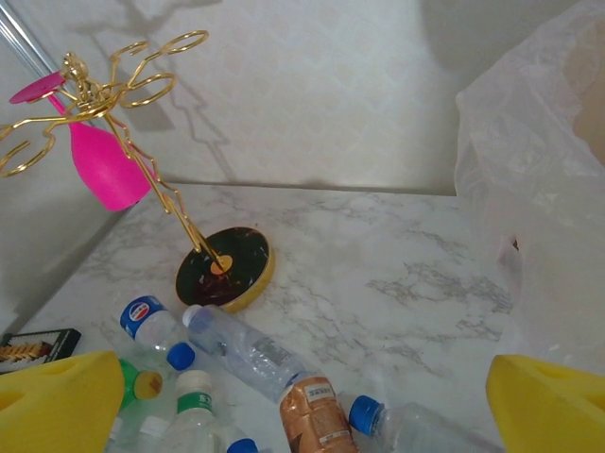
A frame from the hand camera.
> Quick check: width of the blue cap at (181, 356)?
About 3.0 centimetres.
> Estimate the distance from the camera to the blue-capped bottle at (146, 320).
About 47.3 centimetres.
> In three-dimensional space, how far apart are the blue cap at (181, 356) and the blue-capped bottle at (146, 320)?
About 6.9 centimetres.
